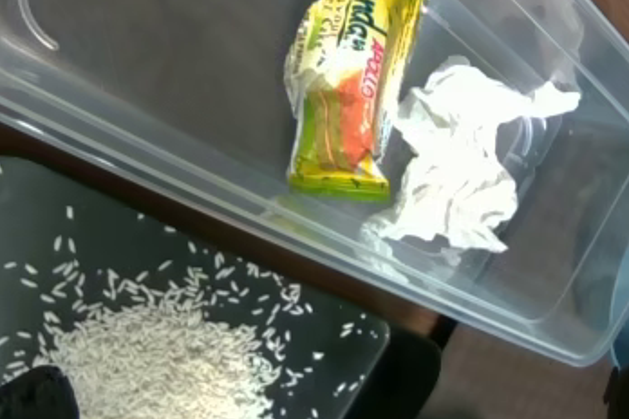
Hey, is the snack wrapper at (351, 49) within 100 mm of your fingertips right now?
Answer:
no
